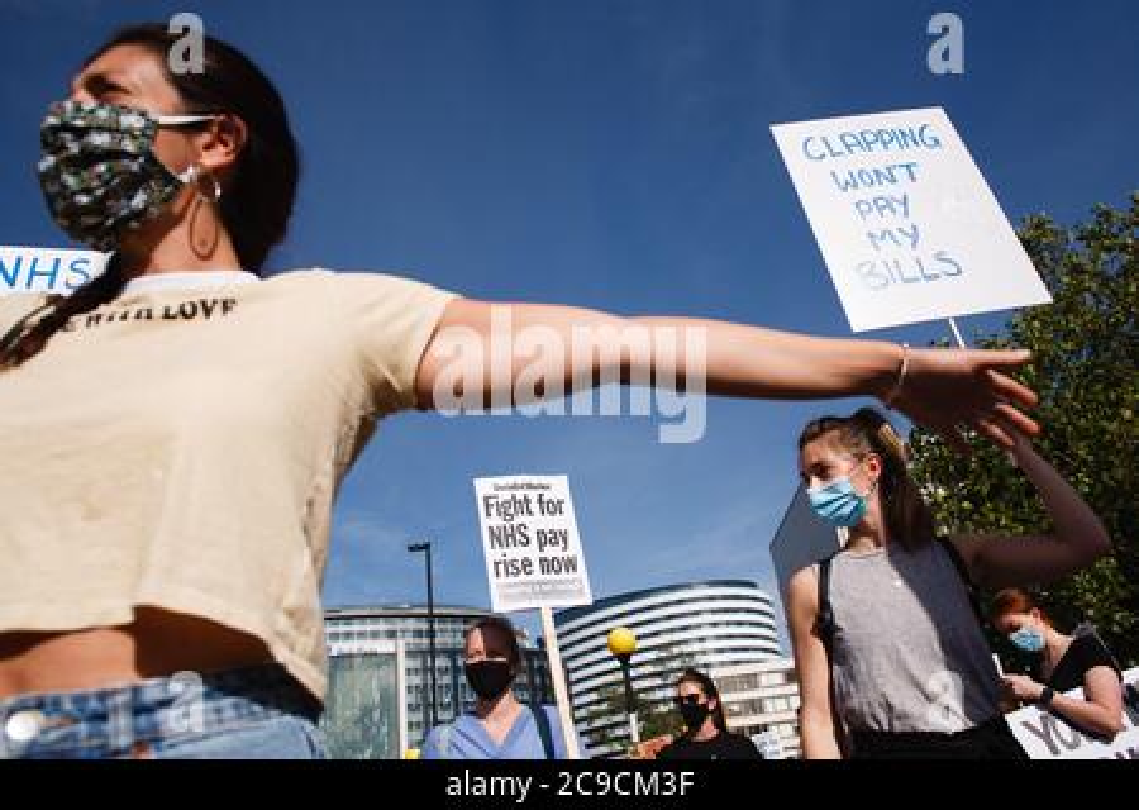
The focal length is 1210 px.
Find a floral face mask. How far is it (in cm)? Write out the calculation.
Pixel: (107, 168)
Opposite edges: (41, 180), (213, 117)
Size in the image = √((213 - 41)² + (180 - 117)²) = 183 px
True size ≈ 19.0 cm
Distance = focal length · true size / size in the image = 1210 · 19.0 / 183 = 125.6 cm
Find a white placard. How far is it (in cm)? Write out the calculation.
Pixel: (904, 218)
Opposite edges: (778, 125), (1013, 307)
Size in the image = √((1013 - 778)² + (307 - 125)²) = 297 px
True size ≈ 67.5 cm
Distance = focal length · true size / size in the image = 1210 · 67.5 / 297 = 275.0 cm
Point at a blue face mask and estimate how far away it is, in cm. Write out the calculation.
Pixel: (839, 502)
Opposite edges: (808, 494), (864, 510)
Size in the image = √((864 - 808)² + (510 - 494)²) = 58 px
True size ≈ 10.3 cm
Distance = focal length · true size / size in the image = 1210 · 10.3 / 58 = 214.9 cm
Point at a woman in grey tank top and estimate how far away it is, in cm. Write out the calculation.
Pixel: (909, 601)
Opposite edges: (887, 421), (894, 755)
Size in the image = √((894 - 887)² + (755 - 421)²) = 334 px
True size ≈ 55.1 cm
Distance = focal length · true size / size in the image = 1210 · 55.1 / 334 = 199.6 cm
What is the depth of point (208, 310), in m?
1.160
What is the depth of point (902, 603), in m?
1.967
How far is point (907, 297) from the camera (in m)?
2.636
